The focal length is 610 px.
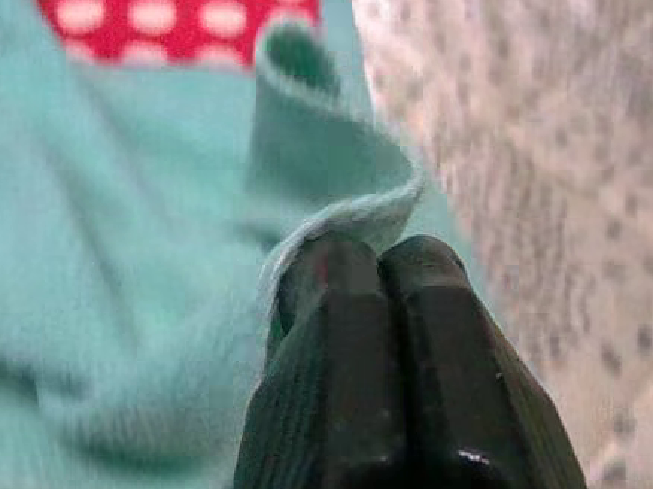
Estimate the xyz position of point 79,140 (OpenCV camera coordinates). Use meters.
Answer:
(-0.066, -0.028, 0.161)

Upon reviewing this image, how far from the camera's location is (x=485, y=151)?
236 mm

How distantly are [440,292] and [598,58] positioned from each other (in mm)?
259

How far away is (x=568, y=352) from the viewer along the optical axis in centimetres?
18.6

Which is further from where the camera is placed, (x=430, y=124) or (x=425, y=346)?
(x=430, y=124)

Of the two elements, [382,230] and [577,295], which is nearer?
[382,230]

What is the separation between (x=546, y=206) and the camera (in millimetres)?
223

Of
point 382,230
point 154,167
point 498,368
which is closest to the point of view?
point 498,368

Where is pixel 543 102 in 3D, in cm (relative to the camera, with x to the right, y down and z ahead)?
(9.5, -6.2, 25.9)

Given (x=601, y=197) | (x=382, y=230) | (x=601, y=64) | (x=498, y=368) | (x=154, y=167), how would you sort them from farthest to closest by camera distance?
(x=601, y=64) > (x=601, y=197) > (x=154, y=167) > (x=382, y=230) > (x=498, y=368)

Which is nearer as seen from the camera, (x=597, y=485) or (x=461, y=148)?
(x=597, y=485)

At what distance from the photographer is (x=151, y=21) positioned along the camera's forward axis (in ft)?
0.791

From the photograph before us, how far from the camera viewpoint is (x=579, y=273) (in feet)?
0.675

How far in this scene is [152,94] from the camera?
0.691 feet

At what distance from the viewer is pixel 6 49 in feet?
0.611

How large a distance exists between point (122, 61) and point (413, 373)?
0.657 feet

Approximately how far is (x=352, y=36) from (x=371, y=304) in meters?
0.214

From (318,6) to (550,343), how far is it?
175mm

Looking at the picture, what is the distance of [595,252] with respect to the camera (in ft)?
0.696

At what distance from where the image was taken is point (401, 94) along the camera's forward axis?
249mm

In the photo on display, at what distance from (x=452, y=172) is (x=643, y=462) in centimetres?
11.4

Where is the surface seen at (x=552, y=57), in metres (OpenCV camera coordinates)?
(0.107, -0.088, 0.280)

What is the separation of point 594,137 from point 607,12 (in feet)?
0.338
